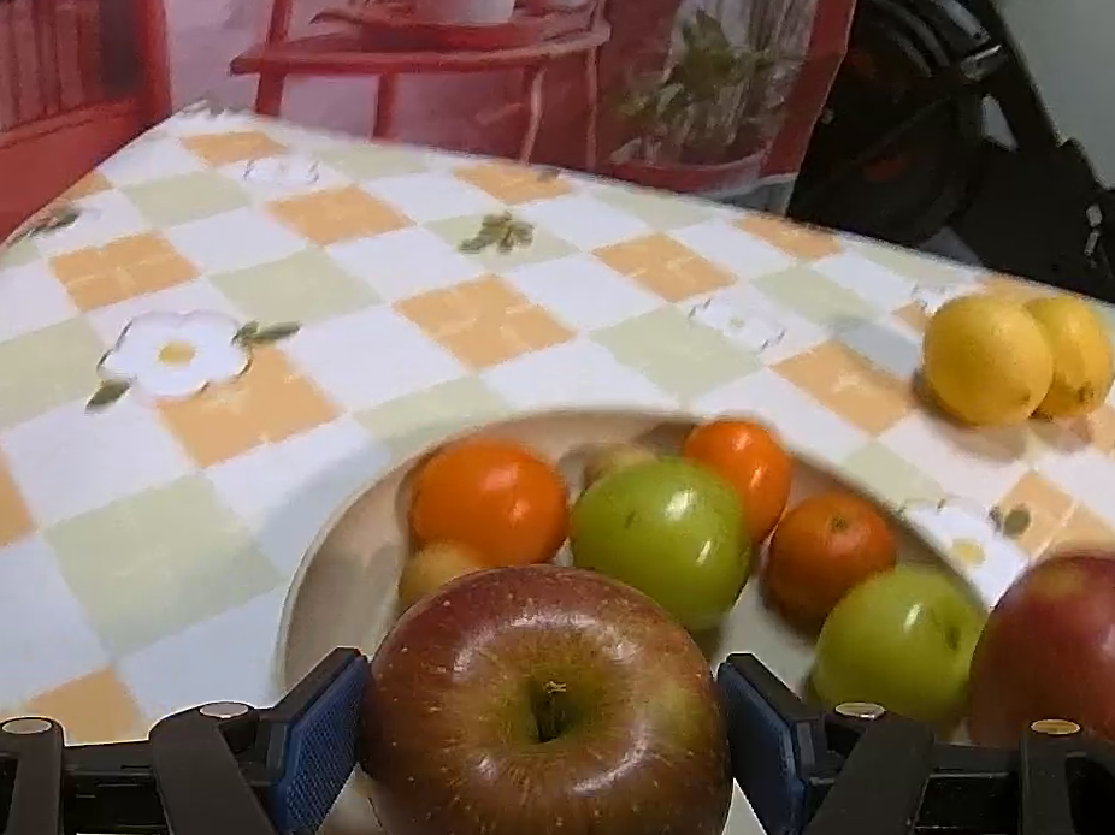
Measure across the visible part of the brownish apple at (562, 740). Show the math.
True size ≈ 5.3 cm
Edge pixels: (359, 747), (725, 736)
Size in the image = √((725 - 359)² + (747 - 736)²) = 366 px
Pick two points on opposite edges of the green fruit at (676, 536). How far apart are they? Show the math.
True size ≈ 4.7 cm
Edge pixels: (591, 487), (747, 577)
Size in the image = √((747 - 591)² + (577 - 487)²) = 180 px
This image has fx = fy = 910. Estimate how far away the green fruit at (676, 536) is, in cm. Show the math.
Distance = focal length · true size / size in the image = 910 · 4.7 / 180 = 23.8 cm
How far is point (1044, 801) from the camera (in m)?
0.075
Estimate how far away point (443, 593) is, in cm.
13.9
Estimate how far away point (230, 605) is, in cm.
23.4
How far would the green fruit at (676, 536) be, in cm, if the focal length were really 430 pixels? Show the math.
Distance = focal length · true size / size in the image = 430 · 4.7 / 180 = 11.2 cm
